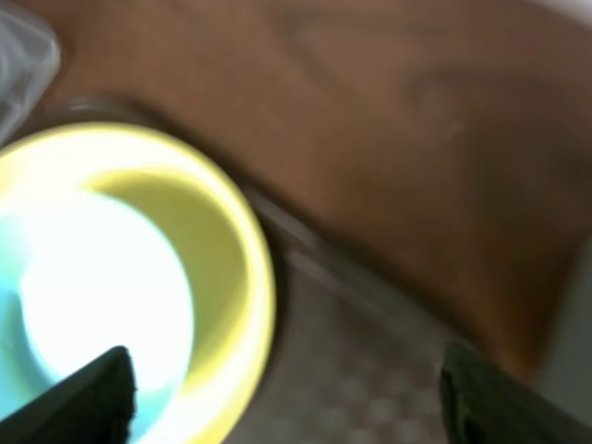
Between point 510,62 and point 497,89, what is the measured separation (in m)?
0.022

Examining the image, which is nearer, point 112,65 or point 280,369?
point 280,369

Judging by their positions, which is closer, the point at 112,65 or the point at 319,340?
the point at 319,340

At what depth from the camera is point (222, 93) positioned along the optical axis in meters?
0.263

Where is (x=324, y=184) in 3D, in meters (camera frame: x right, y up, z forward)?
(0.016, 0.022, 0.251)

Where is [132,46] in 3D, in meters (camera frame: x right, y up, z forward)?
(-0.104, 0.111, 0.268)

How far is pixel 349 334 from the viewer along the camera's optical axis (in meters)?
0.229

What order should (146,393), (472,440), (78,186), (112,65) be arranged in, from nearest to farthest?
(472,440) < (146,393) < (78,186) < (112,65)

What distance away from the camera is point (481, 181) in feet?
0.842

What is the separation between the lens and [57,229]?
0.224 metres

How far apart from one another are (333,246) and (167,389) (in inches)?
4.50

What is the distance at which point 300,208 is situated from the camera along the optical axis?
24.7 centimetres

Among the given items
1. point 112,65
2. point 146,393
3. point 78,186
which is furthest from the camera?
point 112,65

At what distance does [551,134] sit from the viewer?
26.6 centimetres

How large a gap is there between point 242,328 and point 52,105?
0.570ft

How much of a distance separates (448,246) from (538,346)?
7.1 centimetres

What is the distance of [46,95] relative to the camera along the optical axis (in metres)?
0.251

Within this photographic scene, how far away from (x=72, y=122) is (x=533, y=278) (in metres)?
0.279

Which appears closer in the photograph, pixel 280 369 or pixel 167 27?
pixel 280 369

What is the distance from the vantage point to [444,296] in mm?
239

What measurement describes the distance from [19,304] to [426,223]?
227 mm

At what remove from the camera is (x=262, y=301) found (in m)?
0.217

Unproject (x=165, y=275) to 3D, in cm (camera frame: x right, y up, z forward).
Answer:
(-7.0, -2.9, 22.7)
